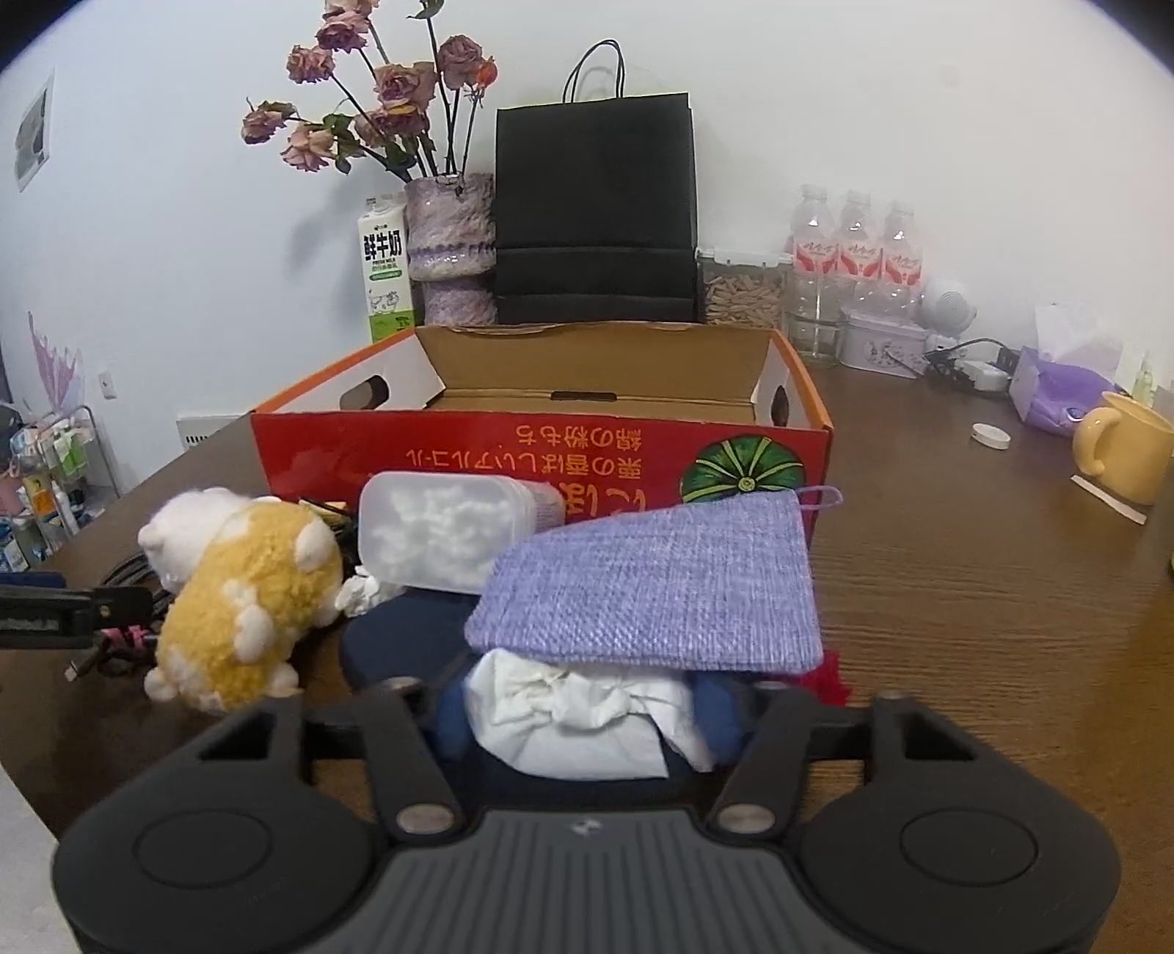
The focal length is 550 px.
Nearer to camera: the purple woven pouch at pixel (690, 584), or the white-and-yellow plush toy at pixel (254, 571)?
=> the purple woven pouch
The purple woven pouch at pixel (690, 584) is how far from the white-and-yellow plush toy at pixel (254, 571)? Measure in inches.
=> approx. 6.5 inches
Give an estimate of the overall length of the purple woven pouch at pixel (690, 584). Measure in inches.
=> approx. 4.0 inches
